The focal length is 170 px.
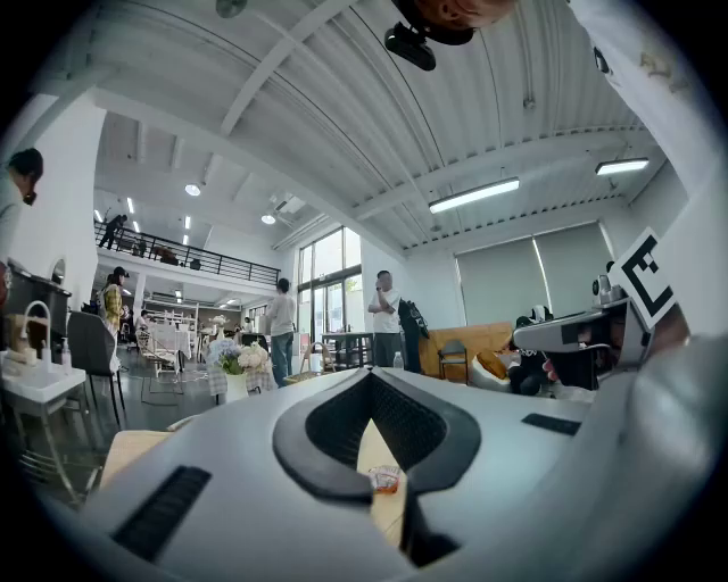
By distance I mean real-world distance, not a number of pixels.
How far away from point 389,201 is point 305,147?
1.191m

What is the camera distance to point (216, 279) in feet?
13.667

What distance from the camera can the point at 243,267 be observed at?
16.417ft

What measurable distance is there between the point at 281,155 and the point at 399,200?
146.9 centimetres

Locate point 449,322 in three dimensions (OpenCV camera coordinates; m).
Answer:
(1.695, 0.701, 3.191)

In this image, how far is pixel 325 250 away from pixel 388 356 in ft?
14.211

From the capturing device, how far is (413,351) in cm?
290.8

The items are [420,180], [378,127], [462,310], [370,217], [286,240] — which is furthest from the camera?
[286,240]

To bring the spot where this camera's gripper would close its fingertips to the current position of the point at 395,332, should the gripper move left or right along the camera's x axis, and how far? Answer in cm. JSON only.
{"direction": "right", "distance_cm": 38.6}

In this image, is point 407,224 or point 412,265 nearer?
point 407,224

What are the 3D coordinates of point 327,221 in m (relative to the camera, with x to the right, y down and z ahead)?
(-1.131, -1.973, 4.839)

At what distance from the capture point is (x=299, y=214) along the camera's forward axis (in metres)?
5.111

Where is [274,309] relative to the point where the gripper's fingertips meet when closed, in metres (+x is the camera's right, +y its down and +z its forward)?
(-1.112, 0.221, 1.833)

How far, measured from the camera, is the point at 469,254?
10.767 feet

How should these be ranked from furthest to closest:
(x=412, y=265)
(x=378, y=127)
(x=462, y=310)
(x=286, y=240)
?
(x=286, y=240) > (x=412, y=265) > (x=462, y=310) > (x=378, y=127)

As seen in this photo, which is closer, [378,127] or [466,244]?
[378,127]

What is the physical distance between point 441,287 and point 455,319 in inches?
28.58

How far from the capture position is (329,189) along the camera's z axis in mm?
1962

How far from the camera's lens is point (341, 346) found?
10.166ft

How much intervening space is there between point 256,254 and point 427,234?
18.099ft

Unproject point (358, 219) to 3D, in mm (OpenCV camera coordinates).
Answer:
(-92, -994, 2421)

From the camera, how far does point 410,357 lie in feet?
9.535

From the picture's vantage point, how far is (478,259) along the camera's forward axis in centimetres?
318.0

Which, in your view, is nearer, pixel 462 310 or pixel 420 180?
pixel 420 180

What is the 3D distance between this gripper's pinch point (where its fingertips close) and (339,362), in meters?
3.306

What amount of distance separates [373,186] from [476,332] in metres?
2.946

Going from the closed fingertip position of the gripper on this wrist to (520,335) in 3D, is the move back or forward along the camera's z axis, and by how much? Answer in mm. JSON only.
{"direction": "forward", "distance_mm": 35}
